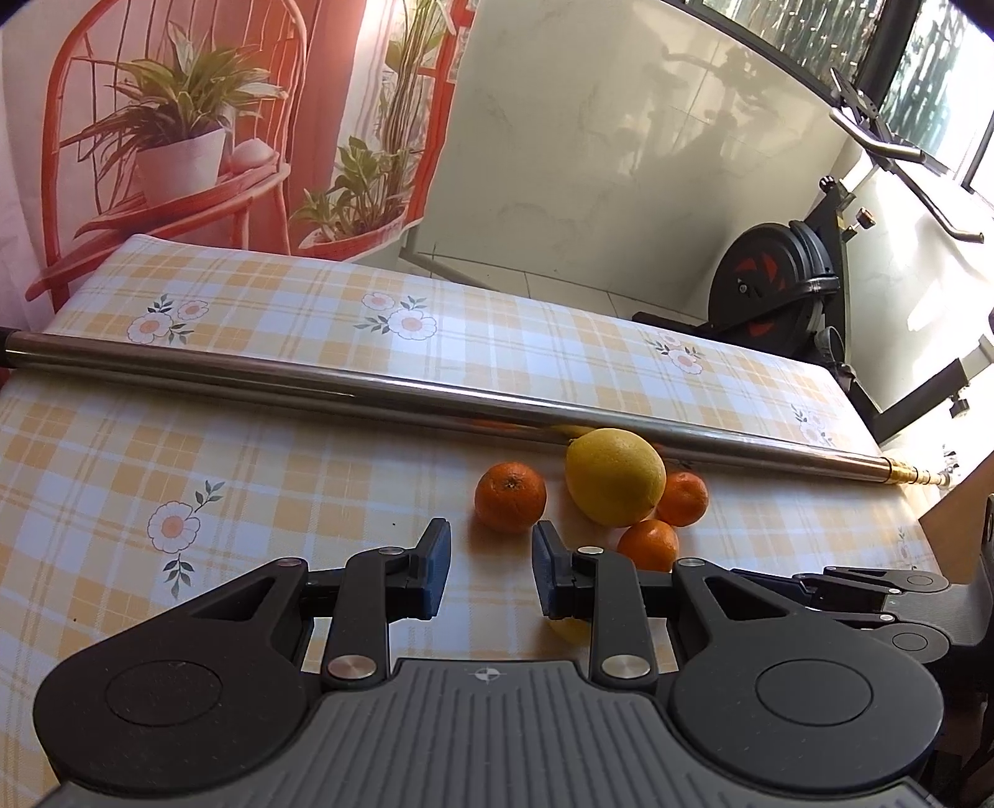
Prompt: Any idea how wide the mandarin is (meters)? Number only.
Response: 0.039

Prompt: Say which is more distant from the camera: the exercise bike or the mandarin.
Response: exercise bike

Prompt: In this picture, how far from the camera is the long steel pole (meters)? Number only.
Response: 0.276

Prompt: How far does the long steel pole near (435,398) sit from the mandarin near (511,496) (meters)? Number only.
Response: 0.077

Prompt: If I'm looking through this camera, how far away is the large citrus (meters)? Number only.
Response: 0.246

